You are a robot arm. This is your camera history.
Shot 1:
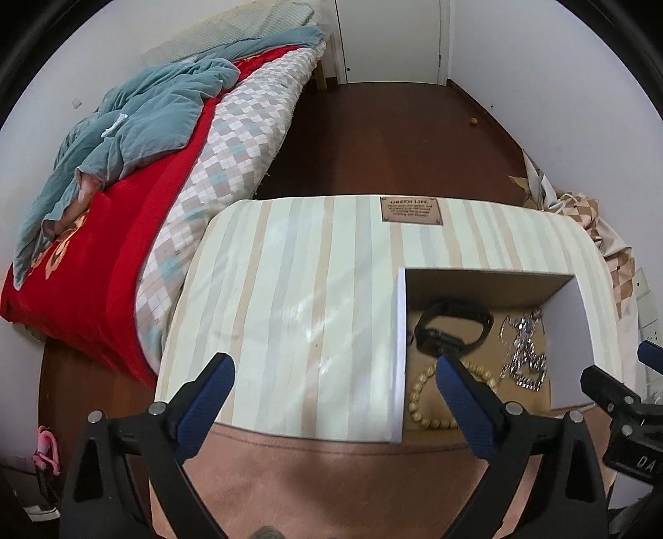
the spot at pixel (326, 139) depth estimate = 1.18 m.
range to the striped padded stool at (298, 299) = 0.25 m.
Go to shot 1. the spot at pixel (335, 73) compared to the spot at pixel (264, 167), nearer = The spot at pixel (264, 167).
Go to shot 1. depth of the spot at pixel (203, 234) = 0.32 m.
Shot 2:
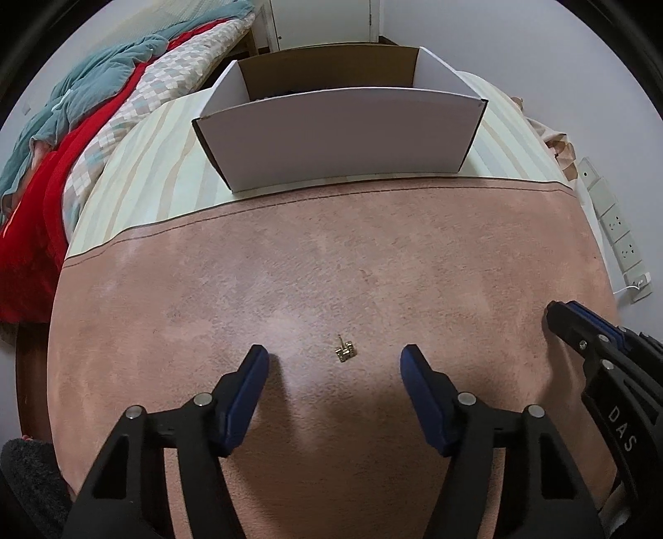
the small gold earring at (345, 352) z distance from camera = 0.13 m.
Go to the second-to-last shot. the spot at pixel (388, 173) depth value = 1.00 m.
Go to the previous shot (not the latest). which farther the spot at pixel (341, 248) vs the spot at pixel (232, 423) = The spot at pixel (341, 248).
